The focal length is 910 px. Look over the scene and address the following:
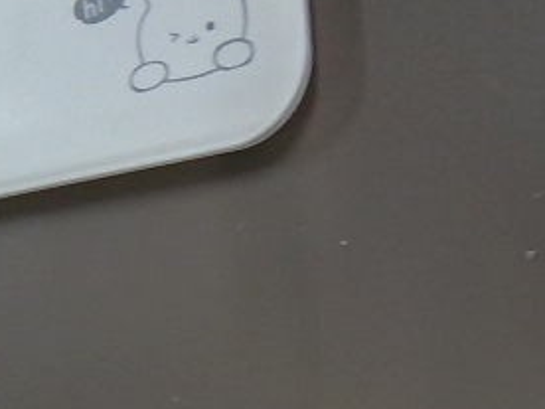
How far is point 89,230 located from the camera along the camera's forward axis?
40.3cm

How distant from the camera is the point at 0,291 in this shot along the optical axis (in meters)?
0.423

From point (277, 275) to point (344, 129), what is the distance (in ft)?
0.201

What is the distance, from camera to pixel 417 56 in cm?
33.7

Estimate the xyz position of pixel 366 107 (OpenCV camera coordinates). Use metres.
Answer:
(0.035, -0.036, 0.344)

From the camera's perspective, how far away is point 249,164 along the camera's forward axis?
367 millimetres

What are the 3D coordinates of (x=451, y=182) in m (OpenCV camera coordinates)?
(0.063, -0.008, 0.322)

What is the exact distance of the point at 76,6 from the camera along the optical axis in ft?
1.395

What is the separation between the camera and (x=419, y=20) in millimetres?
339

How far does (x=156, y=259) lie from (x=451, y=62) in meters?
0.144

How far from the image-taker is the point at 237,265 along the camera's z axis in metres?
0.362

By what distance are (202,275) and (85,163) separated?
76mm

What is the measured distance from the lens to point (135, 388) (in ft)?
1.242

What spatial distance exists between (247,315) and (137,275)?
56mm

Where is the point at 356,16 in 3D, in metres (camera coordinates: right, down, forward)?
(0.032, -0.071, 0.353)

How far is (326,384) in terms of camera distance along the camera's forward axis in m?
0.335

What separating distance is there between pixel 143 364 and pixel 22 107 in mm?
133

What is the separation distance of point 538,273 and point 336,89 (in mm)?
106
